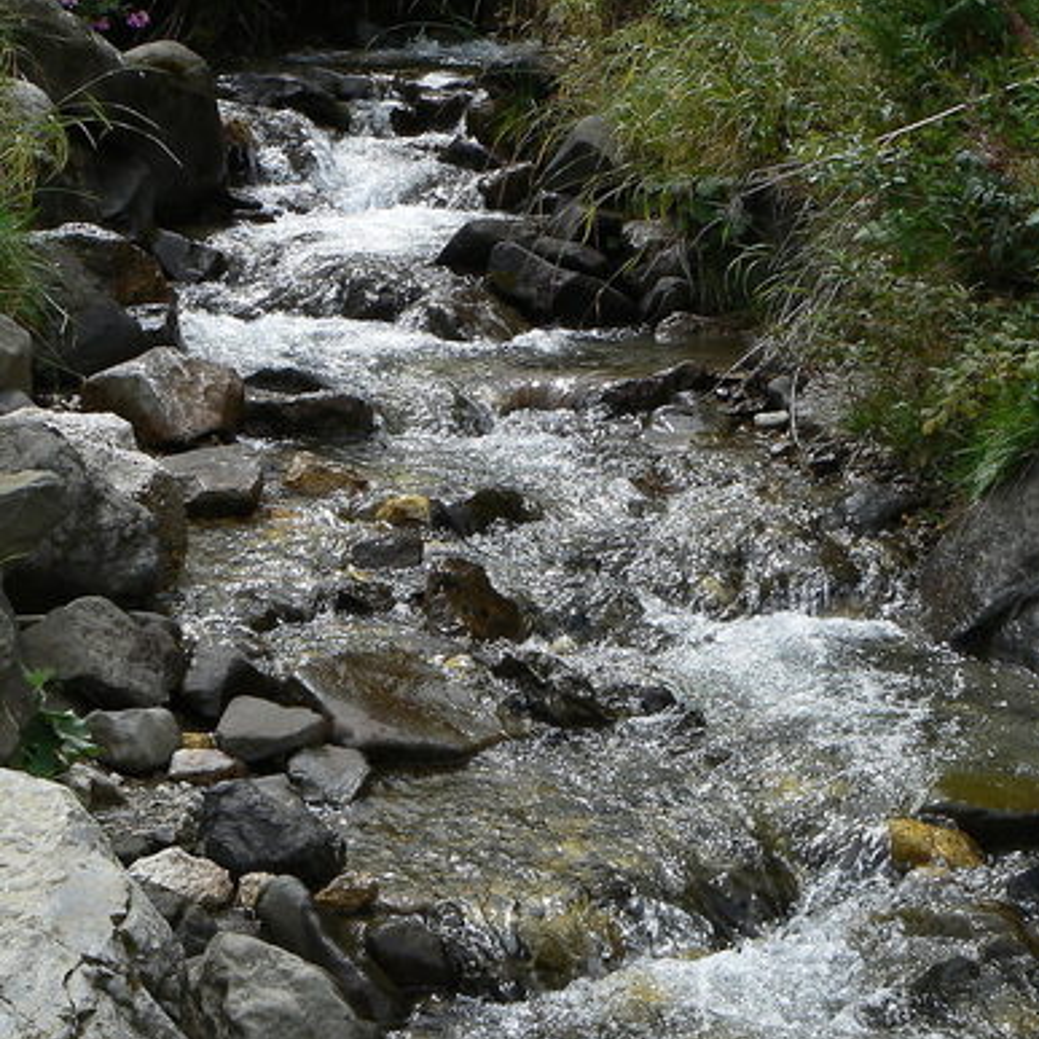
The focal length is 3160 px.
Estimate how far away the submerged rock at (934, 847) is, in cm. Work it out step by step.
Edge pixels: (889, 854), (979, 851)
Actual size ≈ 18.0 cm
Size in the image = √((979 − 889)² + (854 − 851)²) = 90 px
Depth = focal length × actual size ÷ size in the image = 3160 × 18.0 ÷ 90 = 632.0 cm
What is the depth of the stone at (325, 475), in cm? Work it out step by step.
Edge pixels: (289, 462), (365, 489)
Actual size ≈ 22.8 cm
Size in the image = √((365 − 289)² + (489 − 462)²) = 81 px
Depth = focal length × actual size ÷ size in the image = 3160 × 22.8 ÷ 81 = 889.5 cm
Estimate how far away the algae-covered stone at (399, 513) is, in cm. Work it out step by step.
Edge pixels: (374, 511), (432, 511)
Actual size ≈ 15.9 cm
Size in the image = 432 − 374 = 58 px
Depth = focal length × actual size ÷ size in the image = 3160 × 15.9 ÷ 58 = 866.3 cm
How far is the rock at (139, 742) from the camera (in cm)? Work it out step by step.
Edge pixels: (91, 739), (180, 739)
Actual size ≈ 19.8 cm
Size in the image = 180 − 91 = 89 px
Depth = focal length × actual size ÷ size in the image = 3160 × 19.8 ÷ 89 = 703.0 cm
